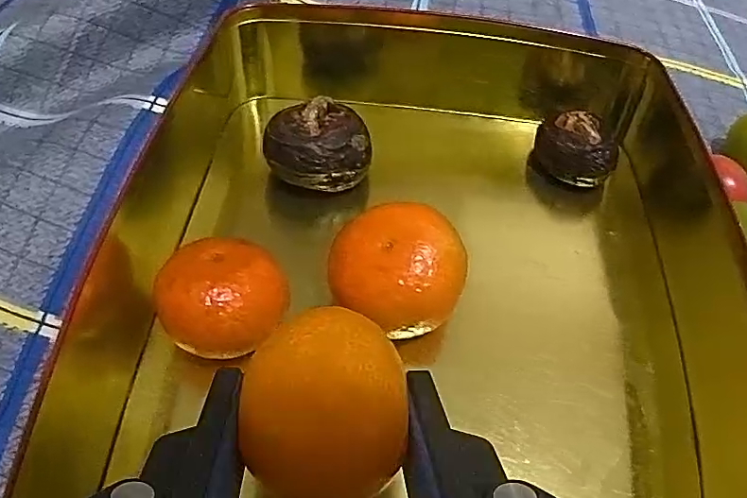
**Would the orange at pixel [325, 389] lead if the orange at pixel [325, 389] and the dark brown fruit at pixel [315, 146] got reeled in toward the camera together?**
yes

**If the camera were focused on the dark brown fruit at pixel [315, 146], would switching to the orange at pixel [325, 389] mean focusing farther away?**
no

